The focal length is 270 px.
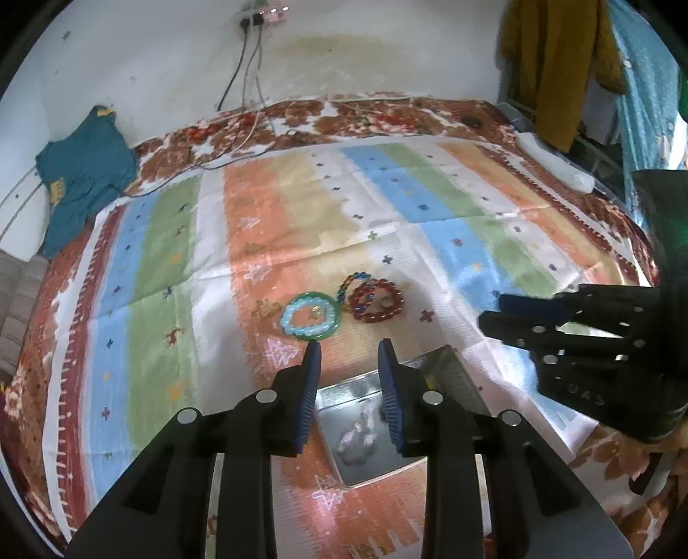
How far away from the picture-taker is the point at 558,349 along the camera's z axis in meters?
0.10

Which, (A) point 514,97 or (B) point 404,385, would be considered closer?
(B) point 404,385

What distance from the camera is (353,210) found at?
0.47 meters

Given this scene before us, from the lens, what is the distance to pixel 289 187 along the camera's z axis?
524 millimetres

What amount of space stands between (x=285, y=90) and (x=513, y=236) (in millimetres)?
917

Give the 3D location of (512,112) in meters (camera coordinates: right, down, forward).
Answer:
(0.811, -0.848, 0.914)

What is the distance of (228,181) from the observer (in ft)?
1.76

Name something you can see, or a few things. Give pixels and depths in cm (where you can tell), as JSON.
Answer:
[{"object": "open metal tin", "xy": [447, 370], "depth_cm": 23.9}, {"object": "red bead bracelet", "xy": [376, 299]}, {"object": "turquoise bead bracelet", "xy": [312, 316]}, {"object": "teal garment", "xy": [82, 181]}, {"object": "white power strip", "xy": [555, 164], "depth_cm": 71.6}, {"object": "pale shell bracelet", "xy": [359, 434]}]

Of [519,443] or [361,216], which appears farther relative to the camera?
[361,216]

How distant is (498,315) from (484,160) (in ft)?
2.63

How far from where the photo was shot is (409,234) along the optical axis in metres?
0.43

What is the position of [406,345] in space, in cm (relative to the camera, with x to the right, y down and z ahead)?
(7.0, 7.5, 31.2)

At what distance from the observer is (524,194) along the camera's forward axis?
604mm

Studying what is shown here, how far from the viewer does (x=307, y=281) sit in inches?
14.52

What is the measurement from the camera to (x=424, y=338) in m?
0.31

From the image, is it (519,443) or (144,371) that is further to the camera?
(144,371)

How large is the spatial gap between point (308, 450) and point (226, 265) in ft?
0.95

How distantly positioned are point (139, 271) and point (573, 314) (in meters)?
0.57
